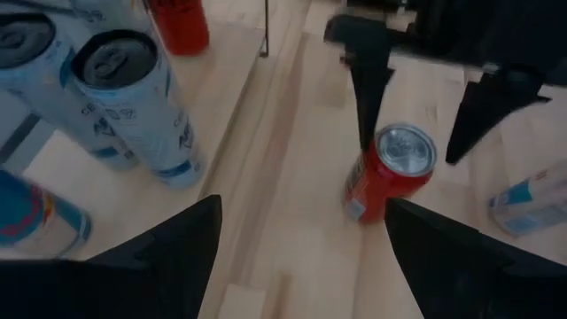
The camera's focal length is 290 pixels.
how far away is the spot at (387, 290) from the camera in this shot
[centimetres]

~30.9 centimetres

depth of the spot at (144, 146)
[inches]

~9.1 inches

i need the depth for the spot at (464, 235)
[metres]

~0.074 metres

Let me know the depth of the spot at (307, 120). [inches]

~16.3 inches

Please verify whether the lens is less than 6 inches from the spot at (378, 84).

no

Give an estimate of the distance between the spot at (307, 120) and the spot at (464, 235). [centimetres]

~35.0 centimetres

